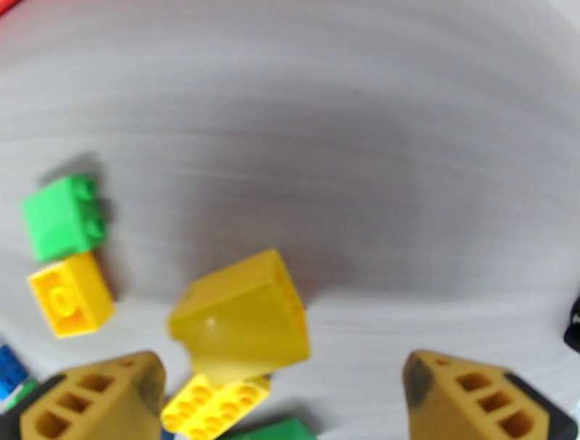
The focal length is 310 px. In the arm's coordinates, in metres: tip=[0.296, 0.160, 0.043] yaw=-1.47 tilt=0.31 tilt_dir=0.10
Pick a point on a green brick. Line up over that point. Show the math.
Green brick: at (65, 222)
Going straight down, the gripper lands at: (293, 324)
Offset right in the image ≈ -0.092 m
Offset up in the image ≈ 0.047 m
Image right, in the arm's axes = (cos(yaw), sin(yaw)) = (cos(-1.47), sin(-1.47)) = (0.101, -0.995)
Image up, in the arm's axes = (-sin(yaw), cos(yaw)) = (0.995, 0.101)
Move = offset right · image right + offset up · image up = -0.092 · (0.101, -0.995) + 0.047 · (0.995, 0.101) = (0.037, 0.096) m
Target = tip + move = (0.296, 0.160) + (0.037, 0.096) = (0.333, 0.256) m
Length of the move = √(0.037² + 0.096²) = 0.103 m
Lined up to begin with (within 0.02 m)? 0.103 ≥ 0.02, so no
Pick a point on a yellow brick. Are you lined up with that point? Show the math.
Yellow brick: at (238, 320)
Going straight down, the gripper lands at: (293, 324)
Offset right in the image ≈ -0.016 m
Offset up in the image ≈ 0.021 m
Image right, in the arm's axes = (cos(yaw), sin(yaw)) = (cos(-1.47), sin(-1.47)) = (0.101, -0.995)
Image up, in the arm's axes = (-sin(yaw), cos(yaw)) = (0.995, 0.101)
Move = offset right · image right + offset up · image up = -0.016 · (0.101, -0.995) + 0.021 · (0.995, 0.101) = (0.019, 0.018) m
Target = tip + move = (0.296, 0.160) + (0.019, 0.018) = (0.315, 0.178) m
Length of the move = √(0.019² + 0.018²) = 0.026 m
Lined up (within 0.02 m)? 0.026 ≥ 0.02, so no
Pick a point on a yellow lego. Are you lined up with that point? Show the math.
Yellow lego: at (71, 292)
Going straight down, the gripper lands at: (293, 324)
Offset right in the image ≈ -0.092 m
Offset up in the image ≈ 0.018 m
Image right, in the arm's axes = (cos(yaw), sin(yaw)) = (cos(-1.47), sin(-1.47)) = (0.101, -0.995)
Image up, in the arm's axes = (-sin(yaw), cos(yaw)) = (0.995, 0.101)
Move = offset right · image right + offset up · image up = -0.092 · (0.101, -0.995) + 0.018 · (0.995, 0.101) = (0.009, 0.093) m
Target = tip + move = (0.296, 0.160) + (0.009, 0.093) = (0.305, 0.253) m
Length of the move = √(0.009² + 0.093²) = 0.093 m
Lined up (within 0.02 m)? 0.093 ≥ 0.02, so no
